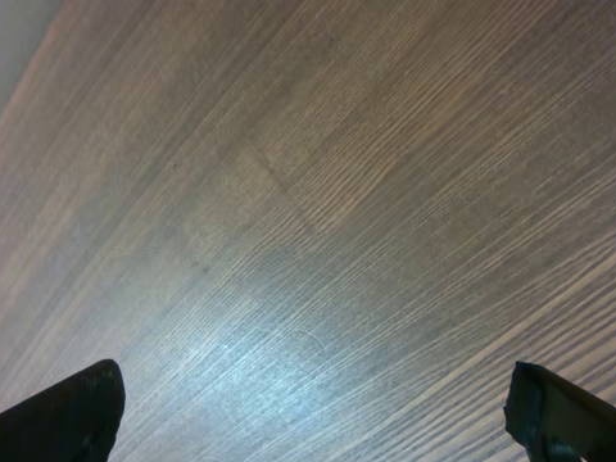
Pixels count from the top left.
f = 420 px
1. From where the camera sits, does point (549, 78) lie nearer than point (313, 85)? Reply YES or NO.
YES.
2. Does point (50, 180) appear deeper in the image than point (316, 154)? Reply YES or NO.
YES.
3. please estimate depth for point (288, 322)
308mm.
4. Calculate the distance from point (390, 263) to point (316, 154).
94mm.
